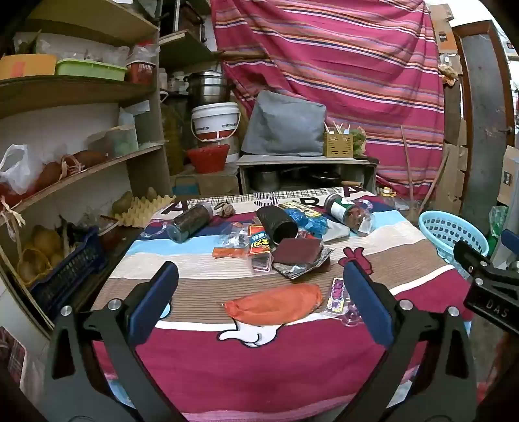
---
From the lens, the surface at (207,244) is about 0.438 m away.
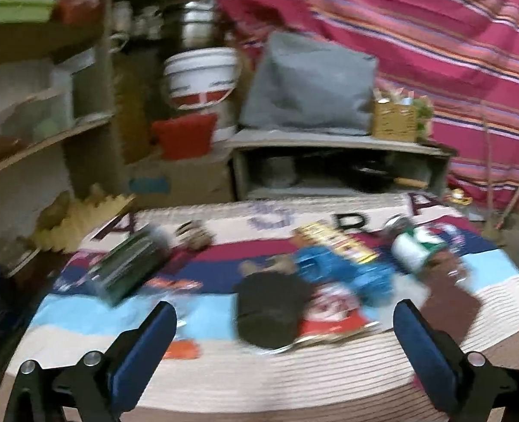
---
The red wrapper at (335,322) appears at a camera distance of 0.241 m.
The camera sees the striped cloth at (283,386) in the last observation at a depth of 0.194 m.
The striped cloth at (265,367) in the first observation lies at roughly 0.179 m from the camera.
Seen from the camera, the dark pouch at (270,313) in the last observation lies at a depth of 0.213 m.
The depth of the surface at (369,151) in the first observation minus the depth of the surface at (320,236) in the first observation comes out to 0.888 m.
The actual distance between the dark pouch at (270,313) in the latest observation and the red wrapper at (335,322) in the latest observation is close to 0.076 m.
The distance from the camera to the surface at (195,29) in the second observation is 0.816 m.
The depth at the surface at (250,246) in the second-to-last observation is 0.362 m.
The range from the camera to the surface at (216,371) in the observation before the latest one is 0.174 m.
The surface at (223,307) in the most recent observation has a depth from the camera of 0.290 m.
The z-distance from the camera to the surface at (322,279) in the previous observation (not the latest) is 0.308 m.
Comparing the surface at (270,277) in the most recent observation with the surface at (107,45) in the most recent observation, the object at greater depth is the surface at (107,45) in the most recent observation.
